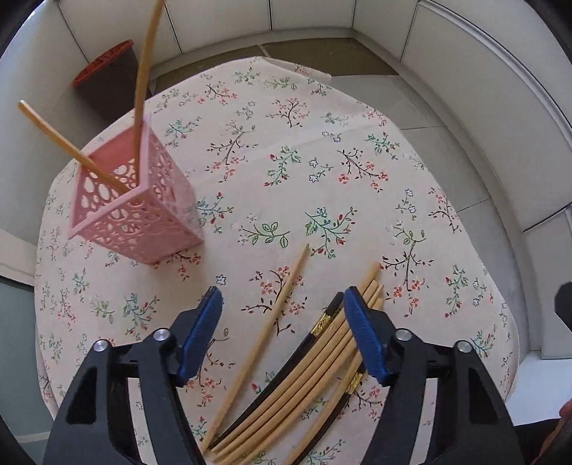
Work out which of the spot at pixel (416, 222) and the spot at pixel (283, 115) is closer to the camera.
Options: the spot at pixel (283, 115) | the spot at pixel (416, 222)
the spot at pixel (416, 222)
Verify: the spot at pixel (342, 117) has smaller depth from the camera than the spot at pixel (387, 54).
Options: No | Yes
Yes
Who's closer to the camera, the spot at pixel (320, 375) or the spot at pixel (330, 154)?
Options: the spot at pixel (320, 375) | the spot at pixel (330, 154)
the spot at pixel (320, 375)
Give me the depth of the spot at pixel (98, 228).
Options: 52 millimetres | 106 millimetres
106 millimetres
